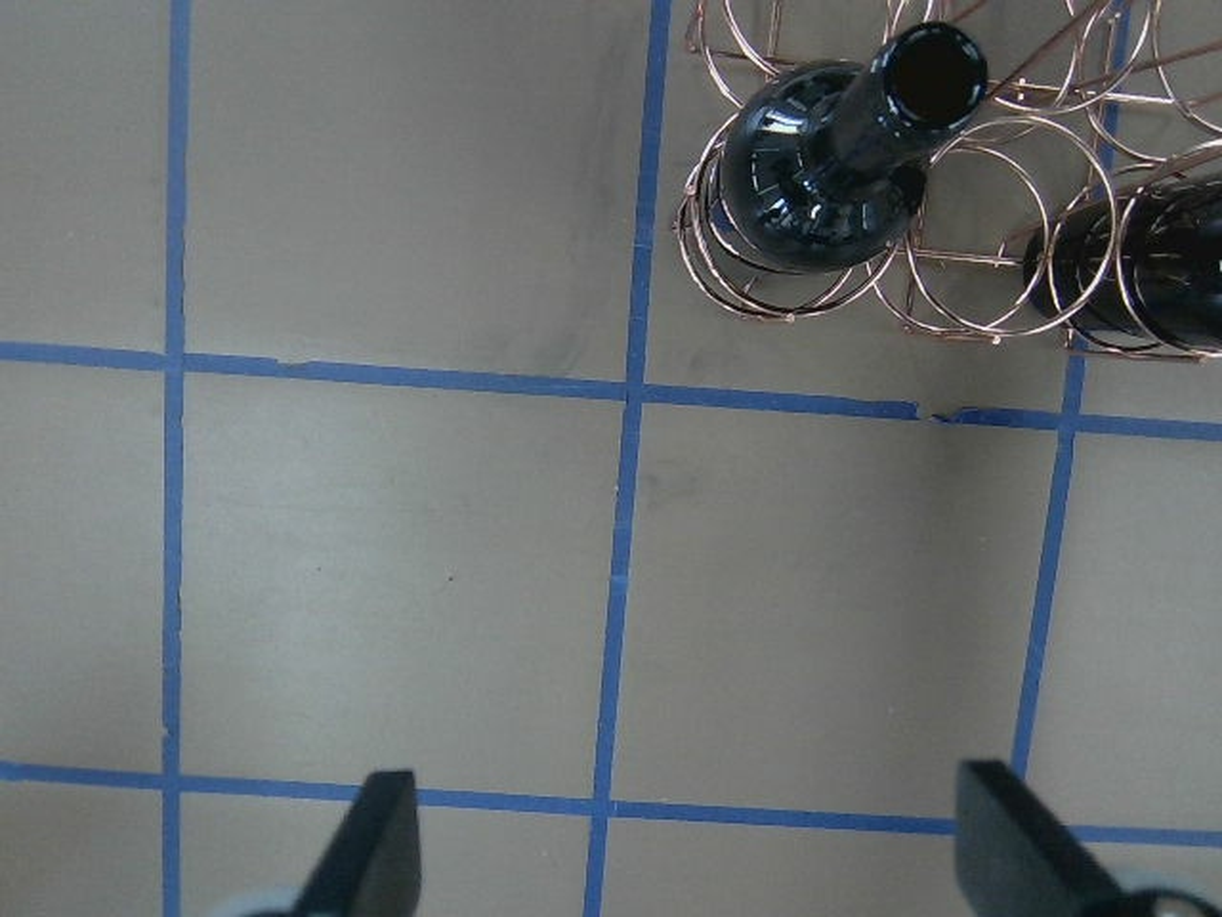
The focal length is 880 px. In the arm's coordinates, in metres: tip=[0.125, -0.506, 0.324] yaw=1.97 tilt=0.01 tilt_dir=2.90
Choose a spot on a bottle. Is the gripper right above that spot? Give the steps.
Bottle: at (825, 157)
Spot straight below the gripper: (635, 515)
Gap right in the image ~ 0.055 m
Gap up in the image ~ 0.140 m
Image right, in the arm's axes = (cos(yaw), sin(yaw)) = (cos(1.97), sin(1.97)) = (-0.389, 0.921)
Image up, in the arm's axes = (-sin(yaw), cos(yaw)) = (-0.921, -0.389)
Move = gap right * image right + gap up * image up = 0.055 * (-0.389, 0.921) + 0.140 * (-0.921, -0.389) = (-0.150, -0.004) m
New position = tip + move = (0.125, -0.506) + (-0.150, -0.004) = (-0.025, -0.510) m
Length of the move = sqrt((-0.150)**2 + (-0.004)**2) = 0.150 m
Lined up (within 0.02 m)? 0.150 >= 0.02, so no
